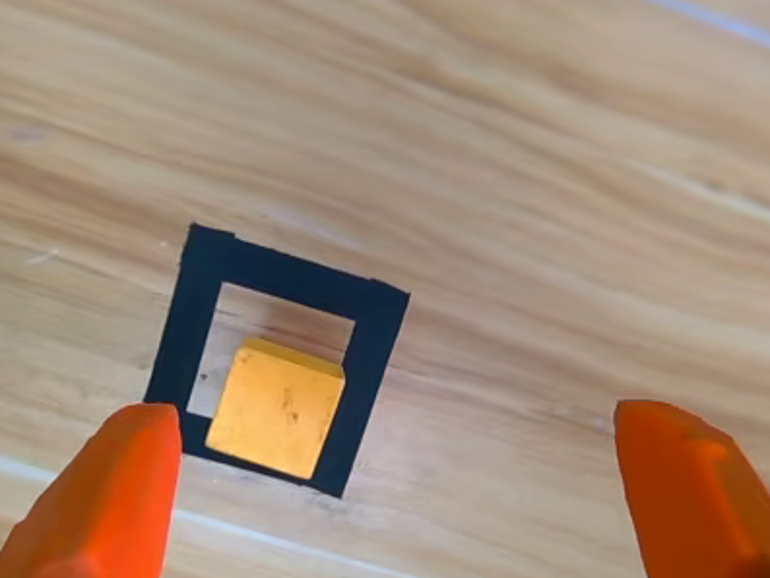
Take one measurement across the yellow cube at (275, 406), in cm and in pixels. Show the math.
Actual size ~ 4.0 cm
Edge pixels: (223, 389), (330, 425)
Size in pixels = sqrt((330 - 223)**2 + (425 - 389)**2) = 113 px
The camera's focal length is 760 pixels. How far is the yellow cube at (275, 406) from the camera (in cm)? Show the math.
Depth = focal length * actual size / size in pixels = 760 * 4.0 / 113 = 26.9 cm
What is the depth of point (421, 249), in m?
0.343
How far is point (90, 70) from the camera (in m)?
0.323
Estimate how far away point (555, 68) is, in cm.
33.1
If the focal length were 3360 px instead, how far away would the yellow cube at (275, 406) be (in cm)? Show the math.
Depth = focal length * actual size / size in pixels = 3360 * 4.0 / 113 = 118.9 cm
